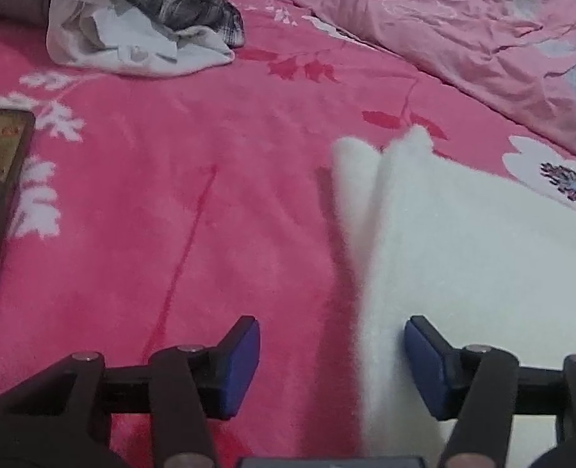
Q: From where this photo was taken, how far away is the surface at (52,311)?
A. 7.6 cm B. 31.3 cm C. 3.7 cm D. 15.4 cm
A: D.
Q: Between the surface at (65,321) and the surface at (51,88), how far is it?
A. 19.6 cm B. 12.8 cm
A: A.
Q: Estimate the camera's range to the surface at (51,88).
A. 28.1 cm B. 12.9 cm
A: A.
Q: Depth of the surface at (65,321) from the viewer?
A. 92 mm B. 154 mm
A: B.
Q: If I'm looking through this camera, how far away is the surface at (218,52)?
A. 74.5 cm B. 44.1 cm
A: B.
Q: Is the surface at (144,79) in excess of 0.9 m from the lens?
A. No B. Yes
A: A.
